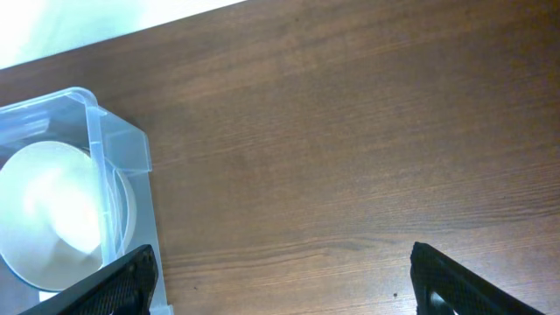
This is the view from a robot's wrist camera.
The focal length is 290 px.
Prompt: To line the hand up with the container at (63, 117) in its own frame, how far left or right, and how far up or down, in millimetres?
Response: You'd move 291 mm left and 39 mm down.

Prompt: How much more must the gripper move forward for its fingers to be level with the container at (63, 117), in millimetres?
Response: About 293 mm, forward only.

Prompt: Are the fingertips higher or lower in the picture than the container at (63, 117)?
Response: The fingertips are lower in the picture.

